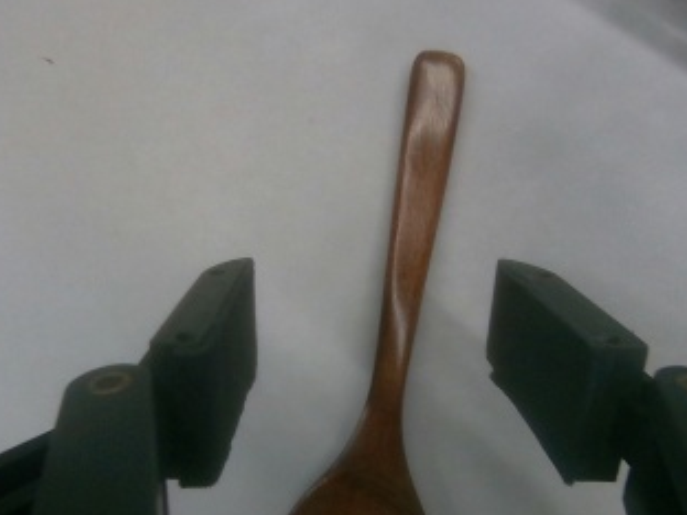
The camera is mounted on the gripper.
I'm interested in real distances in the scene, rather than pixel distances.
- est. distance the point at (203, 291) to the point at (31, 333): 9.0cm
- the point at (80, 212) range from camera: 14.7cm
- depth reading for the brown wooden spoon at (419, 194): 13.6cm
